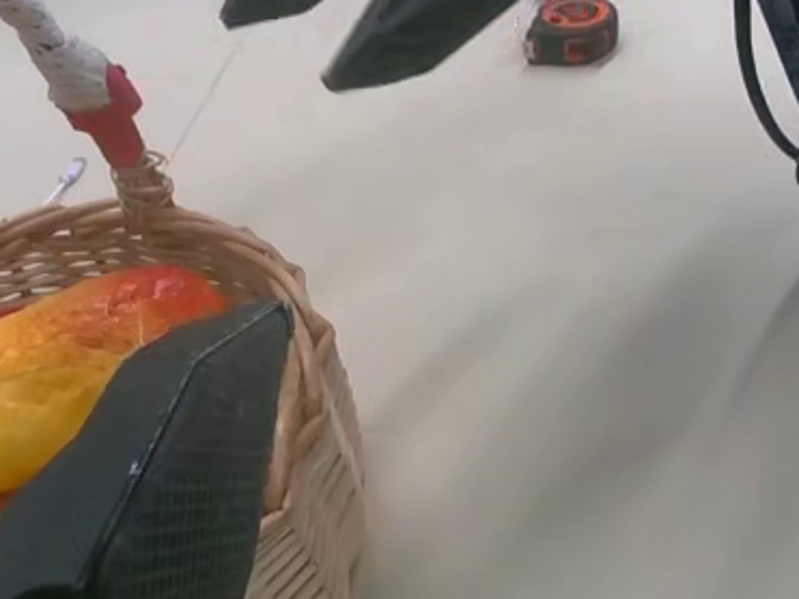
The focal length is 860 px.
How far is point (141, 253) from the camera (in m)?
0.33
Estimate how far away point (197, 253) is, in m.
0.33
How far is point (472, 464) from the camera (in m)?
0.33
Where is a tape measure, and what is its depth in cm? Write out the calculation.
Position in the image: (569, 26)
Edges: (528, 30), (617, 30)
Apparent size = 617 - 528 = 89 px
Real size ≈ 5.7 cm
Depth = focal length × real size / apparent size = 860 × 5.7 / 89 = 55.1 cm
